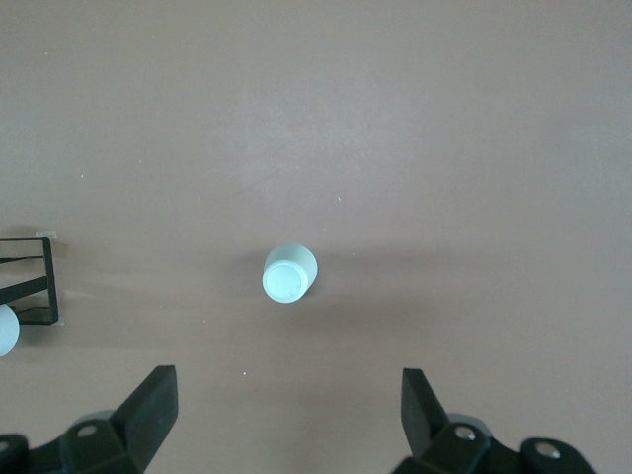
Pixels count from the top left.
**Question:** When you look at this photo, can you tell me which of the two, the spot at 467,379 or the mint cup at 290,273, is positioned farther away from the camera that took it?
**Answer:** Probably the spot at 467,379.

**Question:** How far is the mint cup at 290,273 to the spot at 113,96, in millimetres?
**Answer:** Straight line: 354 millimetres.

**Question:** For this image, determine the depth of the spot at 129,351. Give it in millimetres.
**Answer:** That's 576 millimetres.

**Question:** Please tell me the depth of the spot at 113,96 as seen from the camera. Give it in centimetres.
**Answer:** Close to 52.7 centimetres.

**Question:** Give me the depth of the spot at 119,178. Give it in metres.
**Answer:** Around 0.542 metres.

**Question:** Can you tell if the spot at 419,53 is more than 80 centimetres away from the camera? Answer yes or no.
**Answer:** No.

